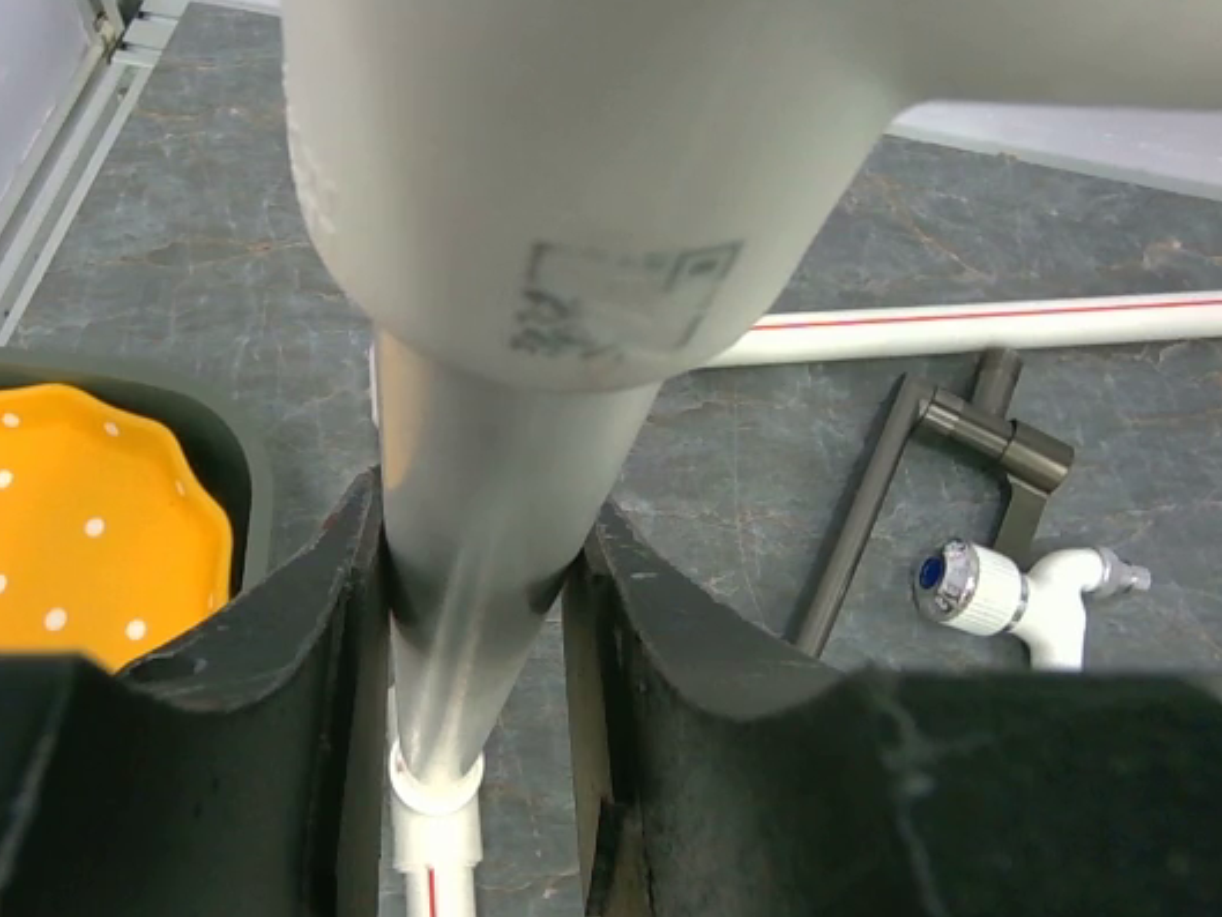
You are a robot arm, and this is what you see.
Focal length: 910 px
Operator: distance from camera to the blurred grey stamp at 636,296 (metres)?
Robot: It's about 0.06 metres away.
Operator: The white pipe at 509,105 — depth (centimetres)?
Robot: Roughly 5 centimetres.
